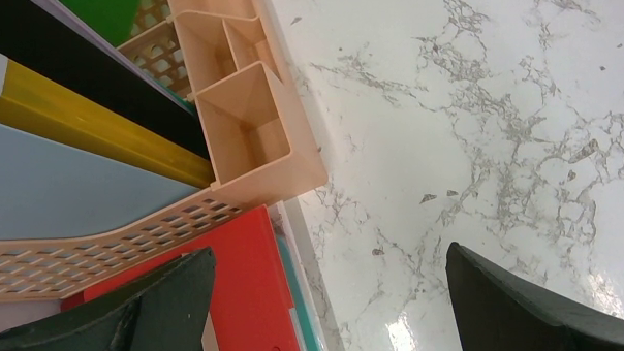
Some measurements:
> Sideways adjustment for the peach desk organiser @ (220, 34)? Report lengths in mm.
103 mm to the left, roughly.
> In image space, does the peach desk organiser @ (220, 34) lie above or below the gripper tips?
In the picture, the peach desk organiser @ (220, 34) is above the gripper tips.
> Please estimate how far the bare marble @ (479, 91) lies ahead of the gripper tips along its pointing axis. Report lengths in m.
Approx. 0.217 m.
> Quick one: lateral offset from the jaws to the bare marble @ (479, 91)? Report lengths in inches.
Estimate: 5.1 in to the right.
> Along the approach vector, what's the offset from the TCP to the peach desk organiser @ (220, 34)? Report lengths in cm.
About 28.3 cm, forward only.
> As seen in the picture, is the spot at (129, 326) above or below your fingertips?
The spot at (129, 326) appears below the fingertips in the picture.
